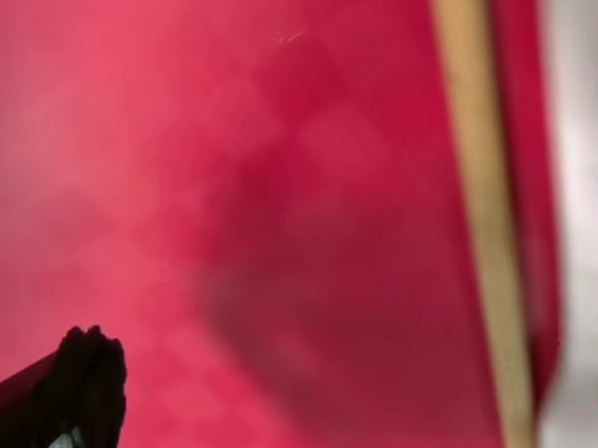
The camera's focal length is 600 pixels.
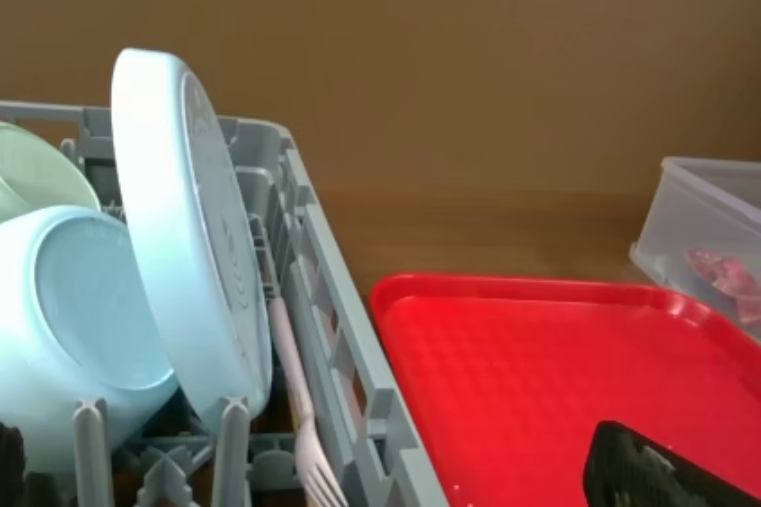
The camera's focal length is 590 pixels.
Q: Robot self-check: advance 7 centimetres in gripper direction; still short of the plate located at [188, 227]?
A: yep
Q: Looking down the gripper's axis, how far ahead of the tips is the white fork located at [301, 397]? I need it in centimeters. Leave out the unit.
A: 16
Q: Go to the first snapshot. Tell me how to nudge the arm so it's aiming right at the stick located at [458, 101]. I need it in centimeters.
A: right by 1, up by 4
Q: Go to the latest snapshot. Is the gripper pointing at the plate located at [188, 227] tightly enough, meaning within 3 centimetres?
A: nope
